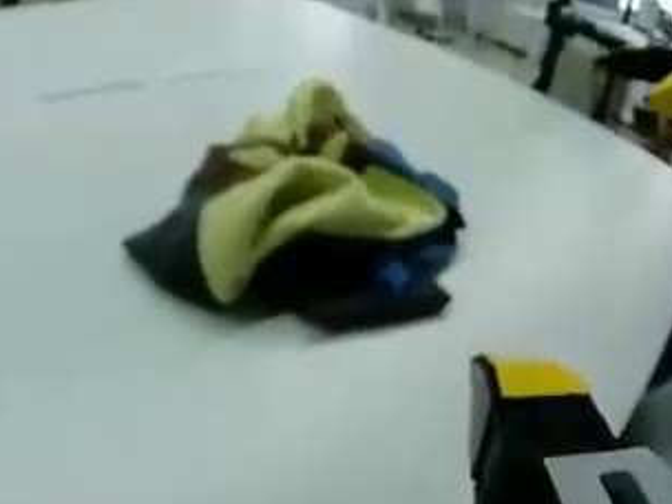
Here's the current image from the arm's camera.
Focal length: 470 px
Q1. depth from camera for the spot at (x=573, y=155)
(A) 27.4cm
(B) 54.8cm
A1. (B) 54.8cm

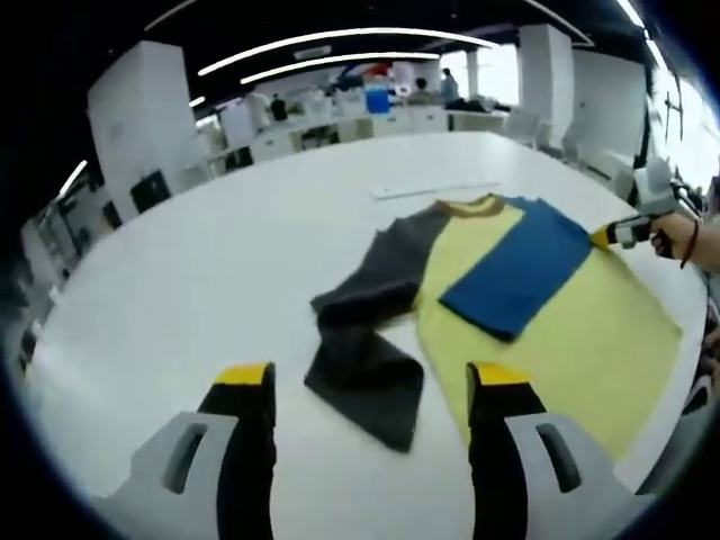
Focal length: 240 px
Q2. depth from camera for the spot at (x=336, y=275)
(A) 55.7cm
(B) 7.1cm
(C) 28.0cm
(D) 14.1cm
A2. (C) 28.0cm

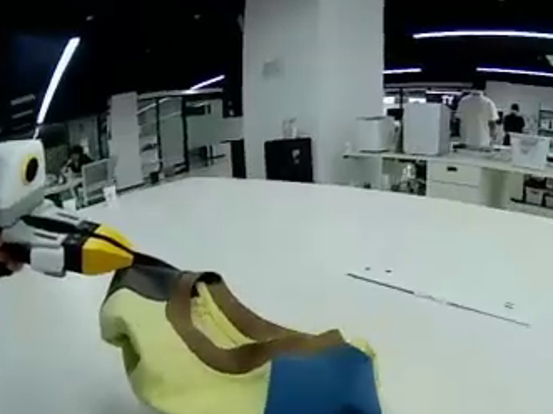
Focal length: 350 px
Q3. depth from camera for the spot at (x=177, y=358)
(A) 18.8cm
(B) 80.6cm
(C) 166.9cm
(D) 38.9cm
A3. (A) 18.8cm

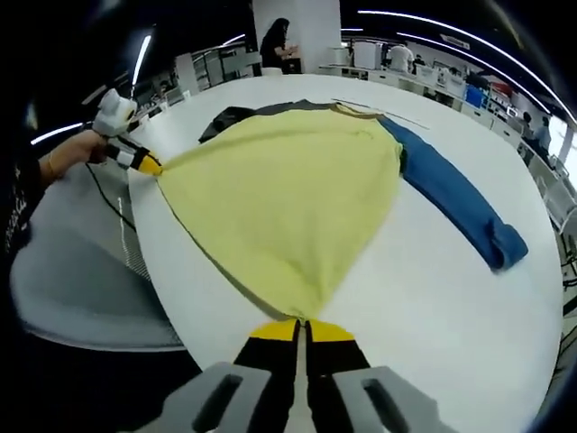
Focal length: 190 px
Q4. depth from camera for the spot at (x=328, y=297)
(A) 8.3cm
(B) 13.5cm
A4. (B) 13.5cm

